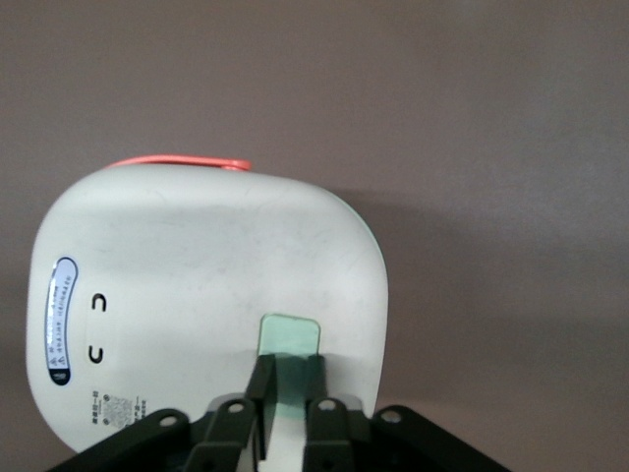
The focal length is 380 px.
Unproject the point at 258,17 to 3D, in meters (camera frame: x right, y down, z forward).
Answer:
(-0.055, -0.202, 0.345)

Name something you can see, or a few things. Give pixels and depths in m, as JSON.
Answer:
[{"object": "small pale green button", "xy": [291, 335], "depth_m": 0.166}]

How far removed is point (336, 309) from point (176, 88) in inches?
11.70

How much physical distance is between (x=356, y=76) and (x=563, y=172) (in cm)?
19.6

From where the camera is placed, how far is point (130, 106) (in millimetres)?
368

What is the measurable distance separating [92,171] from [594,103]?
461mm

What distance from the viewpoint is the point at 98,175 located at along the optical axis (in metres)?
0.178

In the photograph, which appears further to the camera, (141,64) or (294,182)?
(141,64)

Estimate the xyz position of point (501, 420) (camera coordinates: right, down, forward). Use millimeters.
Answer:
(163, 164, 335)

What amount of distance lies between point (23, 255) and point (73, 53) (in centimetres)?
21.3

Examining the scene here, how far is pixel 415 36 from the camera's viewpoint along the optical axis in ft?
1.073

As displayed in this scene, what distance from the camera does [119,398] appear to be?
0.178 meters

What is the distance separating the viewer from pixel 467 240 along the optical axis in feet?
1.086

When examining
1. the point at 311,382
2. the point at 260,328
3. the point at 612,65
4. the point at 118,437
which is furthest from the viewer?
the point at 612,65

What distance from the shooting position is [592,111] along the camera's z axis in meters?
0.310

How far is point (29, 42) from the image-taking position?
37.9 cm

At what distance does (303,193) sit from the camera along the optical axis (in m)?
0.174

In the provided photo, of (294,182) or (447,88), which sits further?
(447,88)
